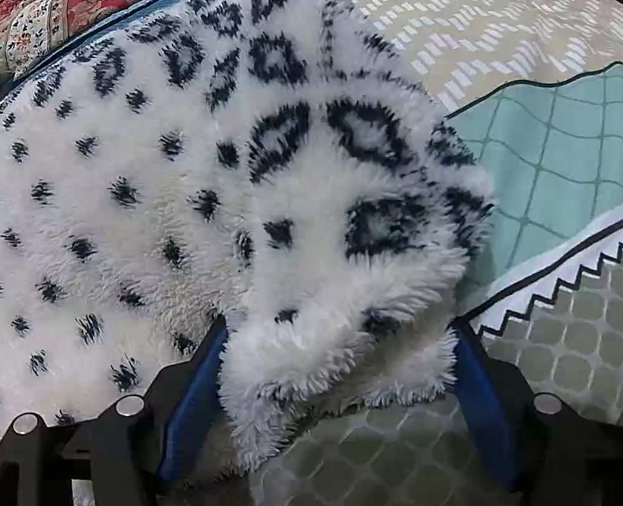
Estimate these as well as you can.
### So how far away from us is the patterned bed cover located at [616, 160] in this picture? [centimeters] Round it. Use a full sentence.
From the lens, the patterned bed cover located at [616, 160] is about 11 cm away.

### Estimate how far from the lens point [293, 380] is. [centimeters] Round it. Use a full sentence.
Point [293, 380] is at a depth of 9 cm.

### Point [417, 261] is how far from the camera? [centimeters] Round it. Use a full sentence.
As far as I can tell, point [417, 261] is 9 cm from the camera.

